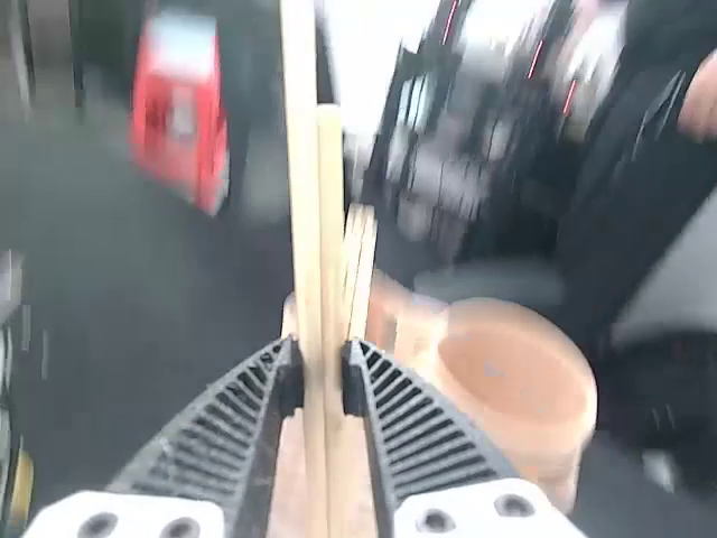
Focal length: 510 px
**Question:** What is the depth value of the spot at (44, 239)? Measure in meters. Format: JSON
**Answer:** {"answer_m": 0.473}

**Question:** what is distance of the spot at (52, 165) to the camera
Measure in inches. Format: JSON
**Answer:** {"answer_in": 22.3}

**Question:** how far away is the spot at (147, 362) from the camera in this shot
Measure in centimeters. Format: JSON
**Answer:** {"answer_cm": 39.3}

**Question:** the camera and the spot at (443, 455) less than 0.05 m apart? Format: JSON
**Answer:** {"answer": false}

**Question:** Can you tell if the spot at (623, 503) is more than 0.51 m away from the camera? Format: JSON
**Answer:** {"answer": false}

